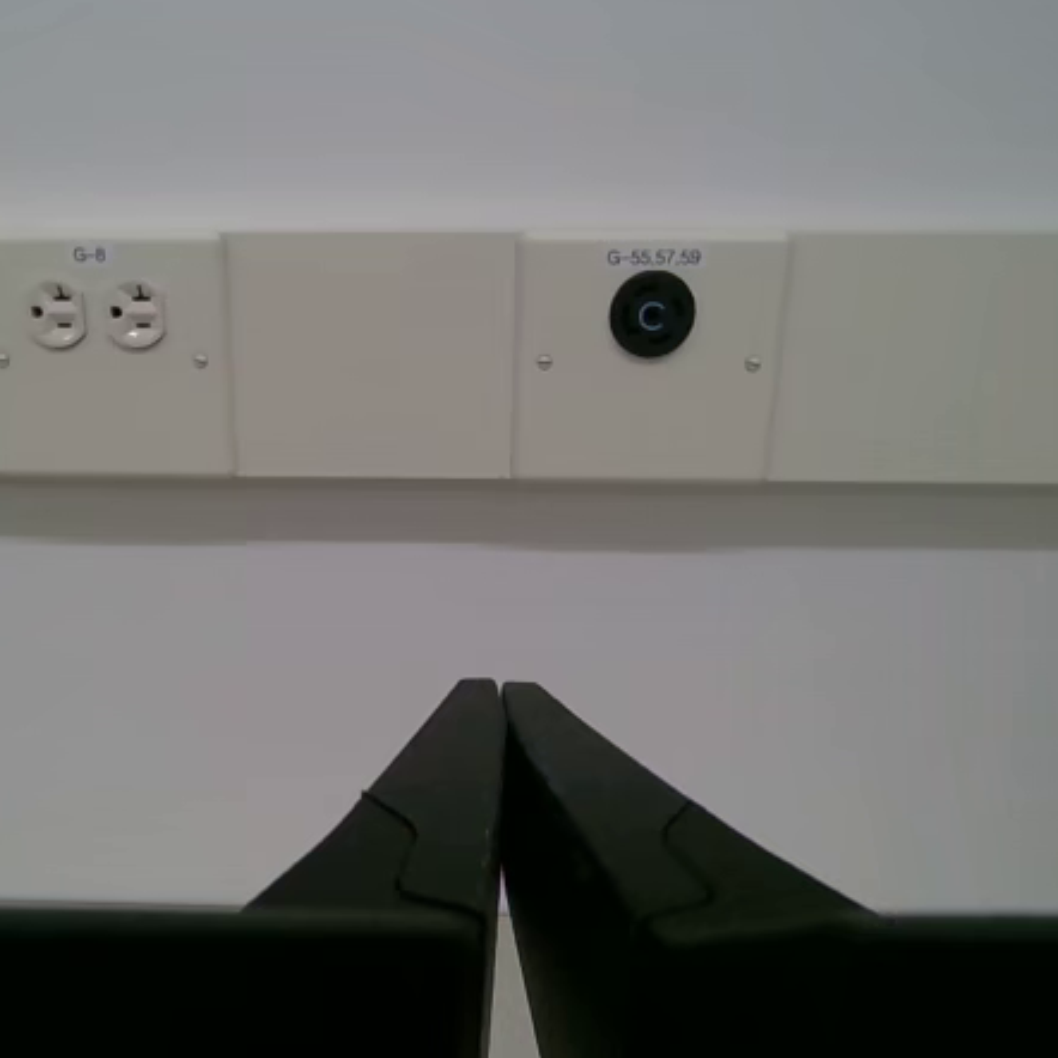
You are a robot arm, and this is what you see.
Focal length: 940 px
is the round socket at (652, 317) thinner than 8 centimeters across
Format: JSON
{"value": true}

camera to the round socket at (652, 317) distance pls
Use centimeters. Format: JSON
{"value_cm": 42.2}

